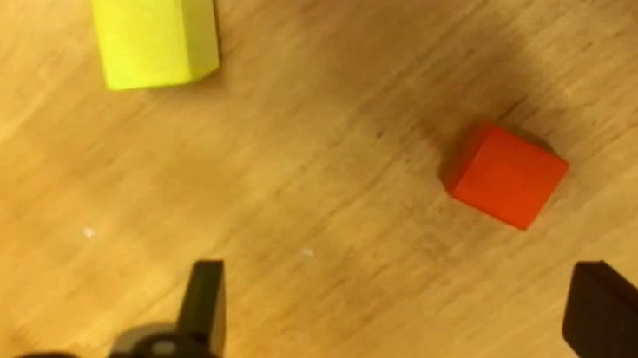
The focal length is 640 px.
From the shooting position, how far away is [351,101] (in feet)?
0.77

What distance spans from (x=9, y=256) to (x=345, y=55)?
0.517ft

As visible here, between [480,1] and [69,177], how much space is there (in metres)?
0.16

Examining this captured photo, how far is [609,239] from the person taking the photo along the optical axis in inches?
9.88

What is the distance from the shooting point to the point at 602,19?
22.6 centimetres

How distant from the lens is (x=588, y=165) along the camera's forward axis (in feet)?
0.79

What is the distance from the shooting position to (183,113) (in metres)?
0.24

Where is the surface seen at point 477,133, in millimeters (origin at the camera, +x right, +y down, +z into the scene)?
(56, -16, 231)

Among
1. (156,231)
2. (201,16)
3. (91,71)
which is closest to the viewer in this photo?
(201,16)

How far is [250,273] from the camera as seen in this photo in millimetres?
257

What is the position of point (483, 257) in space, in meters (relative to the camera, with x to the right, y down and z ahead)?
(0.065, 0.031, 0.254)

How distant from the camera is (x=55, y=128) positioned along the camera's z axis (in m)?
0.24

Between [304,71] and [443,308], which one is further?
[443,308]

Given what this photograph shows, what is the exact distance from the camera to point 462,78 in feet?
0.76

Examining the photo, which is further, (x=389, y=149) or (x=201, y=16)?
(x=389, y=149)

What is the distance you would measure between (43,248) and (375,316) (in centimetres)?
13.9

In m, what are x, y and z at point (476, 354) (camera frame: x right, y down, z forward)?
(0.067, 0.075, 0.269)

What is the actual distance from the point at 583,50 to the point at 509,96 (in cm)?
2.8

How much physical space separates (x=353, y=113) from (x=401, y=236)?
0.05 meters

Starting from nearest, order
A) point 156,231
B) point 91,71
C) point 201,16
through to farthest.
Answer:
point 201,16
point 91,71
point 156,231

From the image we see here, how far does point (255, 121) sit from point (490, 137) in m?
0.08

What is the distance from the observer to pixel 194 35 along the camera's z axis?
20.4 cm

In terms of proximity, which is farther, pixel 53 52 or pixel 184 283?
pixel 184 283
